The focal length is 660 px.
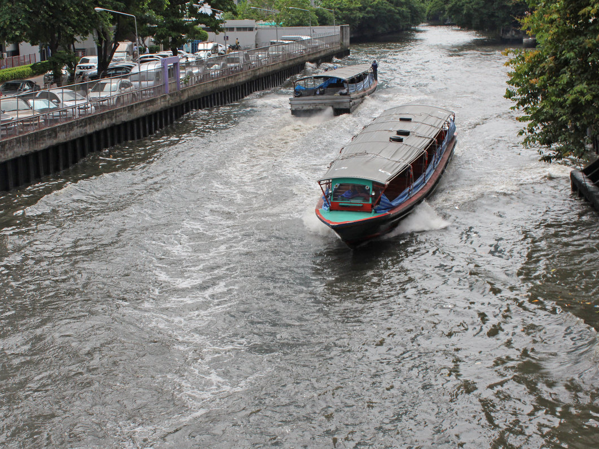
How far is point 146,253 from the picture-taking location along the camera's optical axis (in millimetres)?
18272

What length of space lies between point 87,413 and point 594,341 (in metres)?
9.95

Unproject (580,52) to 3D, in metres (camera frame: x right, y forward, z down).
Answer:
(8.26, 19.31, -5.06)

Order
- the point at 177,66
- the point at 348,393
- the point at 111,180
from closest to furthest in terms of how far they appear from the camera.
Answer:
1. the point at 348,393
2. the point at 111,180
3. the point at 177,66

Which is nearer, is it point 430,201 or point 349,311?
point 349,311

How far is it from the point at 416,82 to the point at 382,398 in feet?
140

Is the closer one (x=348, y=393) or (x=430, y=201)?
(x=348, y=393)

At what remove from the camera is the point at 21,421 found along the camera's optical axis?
11498 mm

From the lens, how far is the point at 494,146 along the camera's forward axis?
3069 cm

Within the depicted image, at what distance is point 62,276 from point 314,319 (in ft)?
22.3

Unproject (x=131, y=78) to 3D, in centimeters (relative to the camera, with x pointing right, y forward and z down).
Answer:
(-852, 3339, -741)

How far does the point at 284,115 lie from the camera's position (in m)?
39.3

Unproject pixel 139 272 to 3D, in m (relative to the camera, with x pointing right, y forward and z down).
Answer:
(-4.18, 17.12, 1.25)

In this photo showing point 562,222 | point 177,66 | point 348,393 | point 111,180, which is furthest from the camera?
point 177,66

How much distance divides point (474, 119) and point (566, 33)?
17049mm

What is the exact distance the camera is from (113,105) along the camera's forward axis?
3140 centimetres

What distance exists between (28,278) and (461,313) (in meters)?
10.8

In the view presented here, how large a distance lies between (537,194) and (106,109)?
19.5 meters

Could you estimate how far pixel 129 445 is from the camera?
10932mm

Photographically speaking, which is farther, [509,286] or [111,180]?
[111,180]

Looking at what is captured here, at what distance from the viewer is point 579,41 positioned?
19236 millimetres

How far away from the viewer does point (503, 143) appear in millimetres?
31177

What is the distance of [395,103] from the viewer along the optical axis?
42795 millimetres
